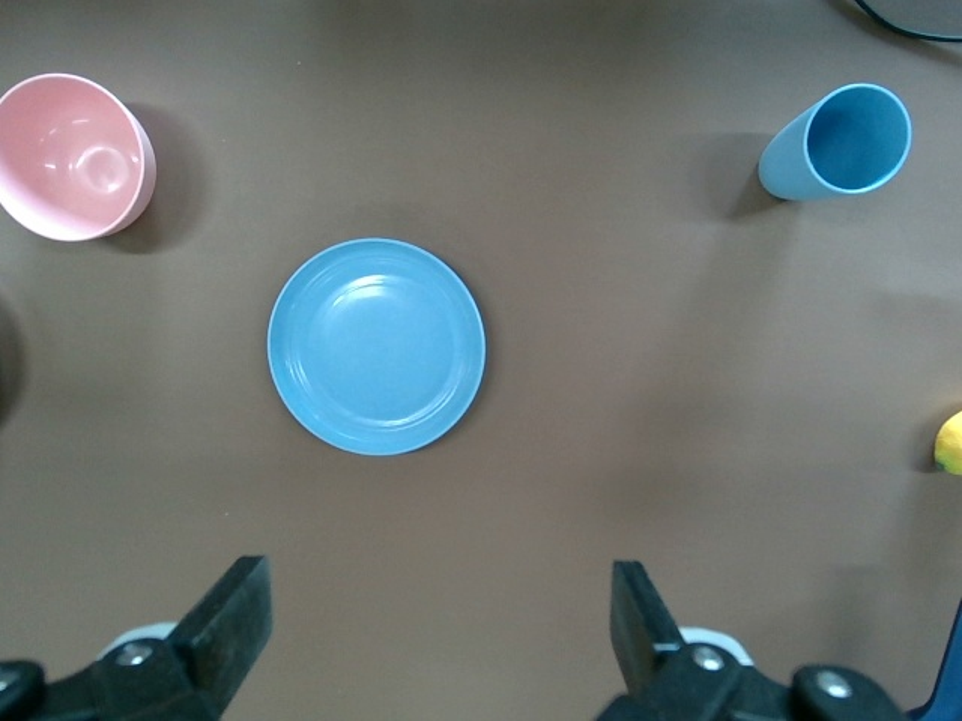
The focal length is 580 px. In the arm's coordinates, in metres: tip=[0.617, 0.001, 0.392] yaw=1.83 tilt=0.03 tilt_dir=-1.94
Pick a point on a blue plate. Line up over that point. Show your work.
Blue plate: at (376, 334)
Where the gripper would land: (480, 385)
Offset right in the image ≈ -0.098 m
Offset up in the image ≈ 0.050 m
Image right, in the arm's axes = (cos(yaw), sin(yaw)) = (cos(1.83), sin(1.83)) = (-0.256, 0.967)
Image up, in the arm's axes = (-sin(yaw), cos(yaw)) = (-0.967, -0.256)
Move = offset right × image right + offset up × image up = -0.098 × (-0.256, 0.967) + 0.050 × (-0.967, -0.256) = (-0.023, -0.108) m
Target = tip + move = (0.617, 0.001) + (-0.023, -0.108) = (0.594, -0.107) m
Distance to move = √((-0.023)² + (-0.108)²) = 0.110 m
Lined up already (within 0.02 m)? 0.110 ≥ 0.02, so no
